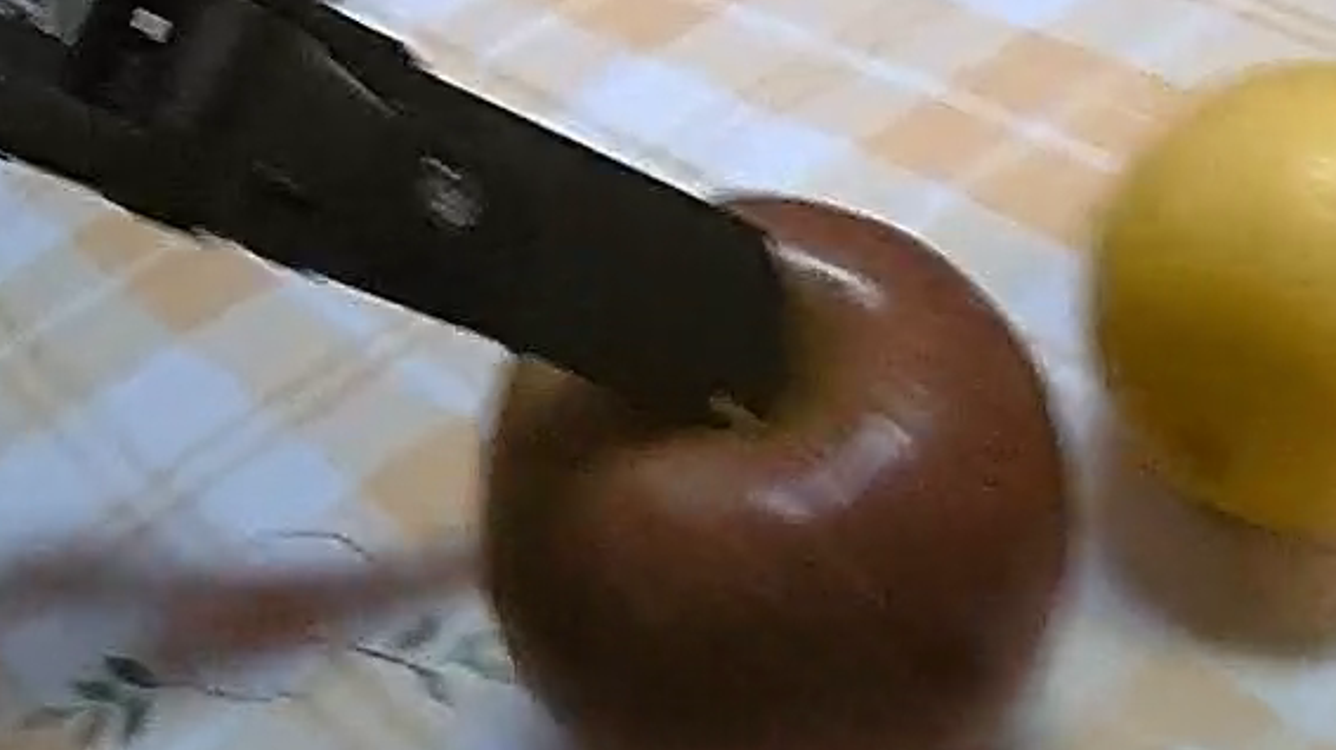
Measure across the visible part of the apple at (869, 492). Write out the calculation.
Real size ≈ 5.6 cm
Edge pixels: (556, 715), (1039, 372)
Size in pixels = √((1039 − 556)² + (715 − 372)²) = 592 px
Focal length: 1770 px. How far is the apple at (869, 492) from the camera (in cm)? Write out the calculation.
Depth = focal length × real size / size in pixels = 1770 × 5.6 / 592 = 16.7 cm
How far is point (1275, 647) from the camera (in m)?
0.21
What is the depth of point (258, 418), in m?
0.26
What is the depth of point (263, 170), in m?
0.11
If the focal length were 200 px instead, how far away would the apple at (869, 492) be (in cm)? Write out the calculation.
Depth = focal length × real size / size in pixels = 200 × 5.6 / 592 = 1.9 cm
